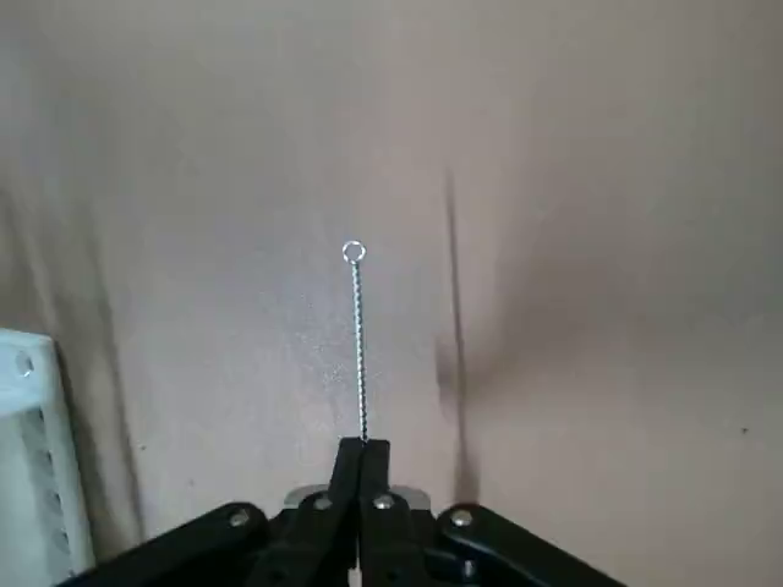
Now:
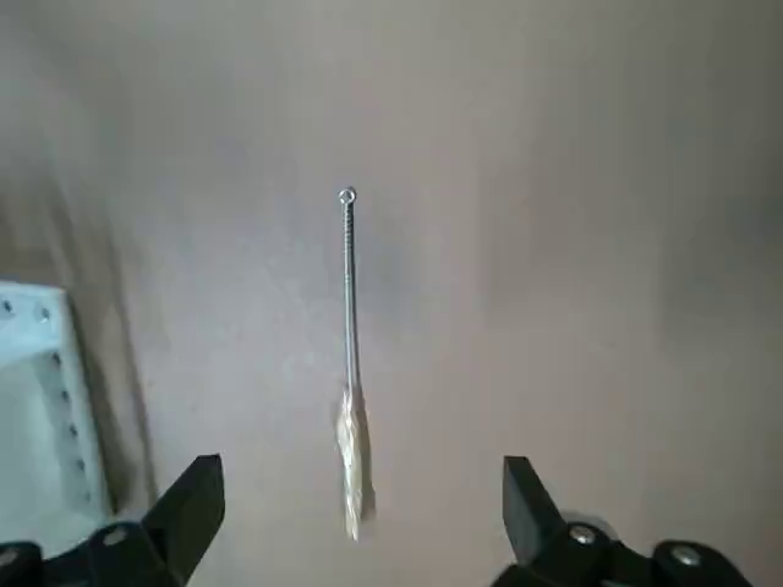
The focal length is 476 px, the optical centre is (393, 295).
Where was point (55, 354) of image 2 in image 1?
[39, 411]
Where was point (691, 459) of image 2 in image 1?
out of view
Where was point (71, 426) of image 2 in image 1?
[56, 492]
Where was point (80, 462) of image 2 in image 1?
[65, 535]
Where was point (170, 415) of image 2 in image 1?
[165, 487]
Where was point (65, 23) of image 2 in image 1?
[53, 33]
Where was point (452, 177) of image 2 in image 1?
[515, 209]
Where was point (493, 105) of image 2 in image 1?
[574, 112]
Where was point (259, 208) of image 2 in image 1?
[269, 247]
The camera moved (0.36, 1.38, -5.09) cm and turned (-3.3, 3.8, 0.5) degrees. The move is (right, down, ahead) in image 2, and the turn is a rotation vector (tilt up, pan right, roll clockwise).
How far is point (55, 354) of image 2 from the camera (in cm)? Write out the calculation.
Match in image 1: (39, 411)
Lens distortion: small
Without the rotation = (39, 411) rotated by (3.3, -3.8, -0.5) degrees = (-7, 391)
Shift in x = -7 − 55 = -62 px
Pixels from centre = -7 − 393 = -400 px
Depth = (focal length × move right − pixels from centre × move ahead) ÷ shift = (476 × 0.36 − (-400) × (-5.09)) ÷ (-62) = (171.36 − 2036) ÷ (-62) = -1864.64 ÷ (-62) = 30.1 cm
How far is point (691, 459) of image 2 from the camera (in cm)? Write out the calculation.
Match in image 1: out of view, so can't triangulate
Depth by eye ≈ 21.3 cm
